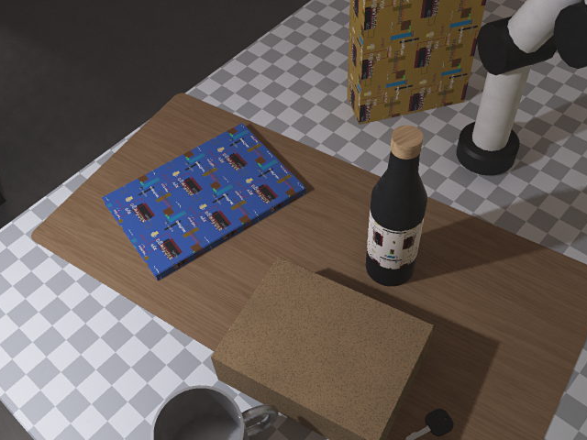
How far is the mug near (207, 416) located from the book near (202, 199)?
301 millimeters

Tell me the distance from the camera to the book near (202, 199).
884 millimeters

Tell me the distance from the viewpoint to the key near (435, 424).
697 millimeters

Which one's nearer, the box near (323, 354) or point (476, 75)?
The box near (323, 354)

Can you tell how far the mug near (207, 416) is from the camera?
711 millimeters

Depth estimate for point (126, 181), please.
929 millimeters

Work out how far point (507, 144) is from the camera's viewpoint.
892 millimeters

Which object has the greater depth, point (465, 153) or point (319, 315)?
Point (465, 153)

